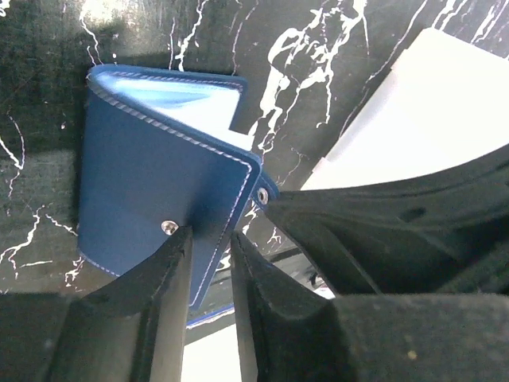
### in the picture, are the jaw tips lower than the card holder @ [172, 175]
Yes

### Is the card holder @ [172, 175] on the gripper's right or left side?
Left

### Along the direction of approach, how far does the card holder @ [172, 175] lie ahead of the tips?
1.4cm

